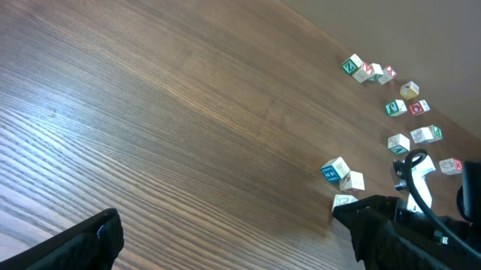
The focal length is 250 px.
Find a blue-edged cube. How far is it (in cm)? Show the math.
Pixel: (334, 169)
Edge pixels: (325, 176), (345, 163)
Size in the image = √((345 - 325)² + (176 - 163)²) = 24 px
True size ≈ 4.0 cm
Distance = focal length × true size / size in the image = 250 × 4.0 / 24 = 41.7 cm
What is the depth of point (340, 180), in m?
0.42
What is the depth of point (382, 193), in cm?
46.6
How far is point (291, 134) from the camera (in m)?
0.43
